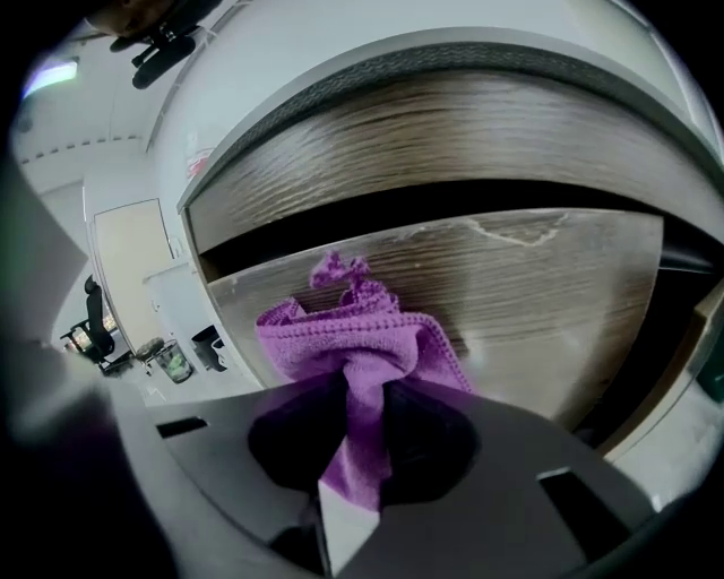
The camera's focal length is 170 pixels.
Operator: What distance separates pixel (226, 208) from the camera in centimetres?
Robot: 9.3 centimeters
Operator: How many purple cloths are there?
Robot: Just one.
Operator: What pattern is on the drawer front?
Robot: The drawer front has a streaky wood-grain pattern.
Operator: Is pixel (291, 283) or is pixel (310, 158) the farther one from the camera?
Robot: pixel (291, 283)
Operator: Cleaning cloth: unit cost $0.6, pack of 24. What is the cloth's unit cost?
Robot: The unit cost is $0.6.
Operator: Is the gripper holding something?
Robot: Yes, the gripper is holding a piece of fabric.
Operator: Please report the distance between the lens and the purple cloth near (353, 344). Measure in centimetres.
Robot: 9.1 centimeters
